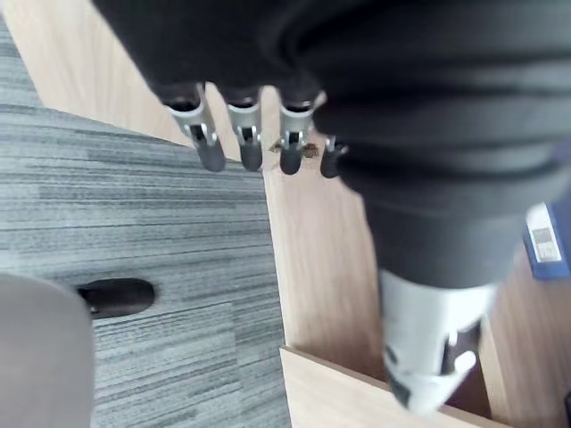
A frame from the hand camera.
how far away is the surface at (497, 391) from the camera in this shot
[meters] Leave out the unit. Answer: 0.266
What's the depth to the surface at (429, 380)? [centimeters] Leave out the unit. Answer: 8.5
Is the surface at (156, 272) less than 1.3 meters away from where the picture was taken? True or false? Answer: true
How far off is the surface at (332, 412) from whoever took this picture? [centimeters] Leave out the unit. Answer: 45.4
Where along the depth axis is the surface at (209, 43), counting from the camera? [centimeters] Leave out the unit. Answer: 5.3
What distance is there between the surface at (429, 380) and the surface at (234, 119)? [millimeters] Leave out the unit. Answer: 133
